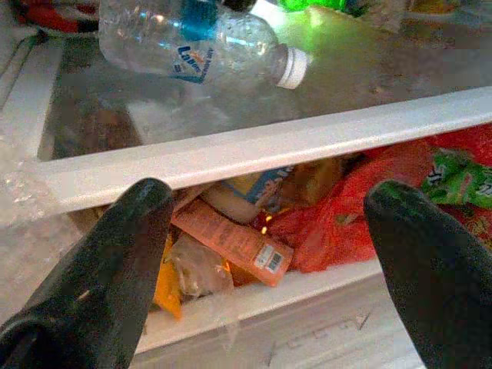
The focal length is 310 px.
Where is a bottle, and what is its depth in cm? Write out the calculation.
Pixel: (195, 41)
Edge pixels: (99, 28), (306, 56)
Apparent span = √((306 - 99)² + (56 - 28)²) = 209 px
Physical span ≈ 14.9 cm
Depth = focal length · physical span / apparent span = 310 · 14.9 / 209 = 22.1 cm
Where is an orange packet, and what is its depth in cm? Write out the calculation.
Pixel: (255, 253)
Edge pixels: (221, 255), (240, 225)
Apparent span = √((240 - 221)² + (255 - 225)²) = 36 px
Physical span ≈ 4.0 cm
Depth = focal length · physical span / apparent span = 310 · 4.0 / 36 = 34.4 cm
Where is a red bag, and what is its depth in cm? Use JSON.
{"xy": [327, 234], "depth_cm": 36.6}
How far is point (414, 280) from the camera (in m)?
0.076
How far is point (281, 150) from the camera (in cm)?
19.7
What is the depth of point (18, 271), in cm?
15.0
